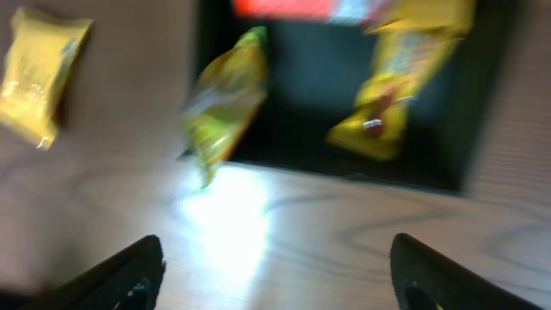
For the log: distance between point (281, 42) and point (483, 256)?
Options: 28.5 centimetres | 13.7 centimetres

28.5 centimetres

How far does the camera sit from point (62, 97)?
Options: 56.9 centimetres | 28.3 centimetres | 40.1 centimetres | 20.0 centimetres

28.3 centimetres

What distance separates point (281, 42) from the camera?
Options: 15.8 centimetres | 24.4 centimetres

24.4 centimetres

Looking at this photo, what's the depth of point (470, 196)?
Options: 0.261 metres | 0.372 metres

0.261 metres

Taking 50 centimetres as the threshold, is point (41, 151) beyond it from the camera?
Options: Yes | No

No

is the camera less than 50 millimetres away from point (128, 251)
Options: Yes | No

No

